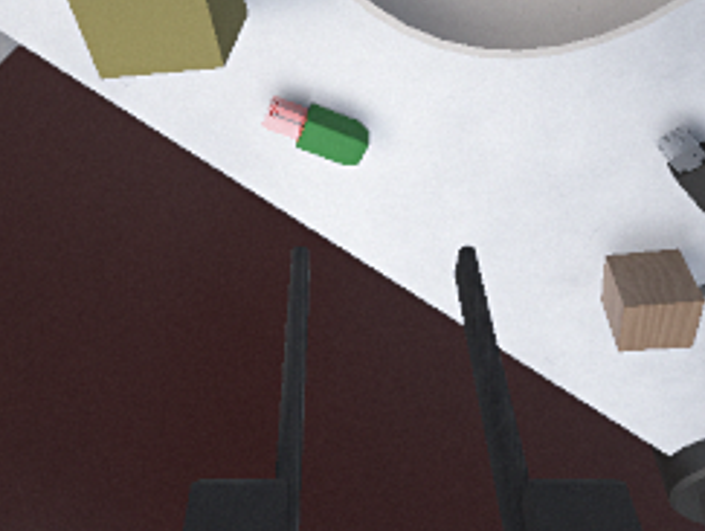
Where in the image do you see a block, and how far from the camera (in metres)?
[651, 300], 0.267 metres

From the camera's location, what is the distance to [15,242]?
1.783 feet

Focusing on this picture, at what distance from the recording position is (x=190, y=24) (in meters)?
0.173

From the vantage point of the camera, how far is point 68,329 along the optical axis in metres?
0.537

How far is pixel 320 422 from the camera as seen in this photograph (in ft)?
2.230

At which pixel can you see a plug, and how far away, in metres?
(320,132), 0.230 metres

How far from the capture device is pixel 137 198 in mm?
666

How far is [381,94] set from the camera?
0.233 meters
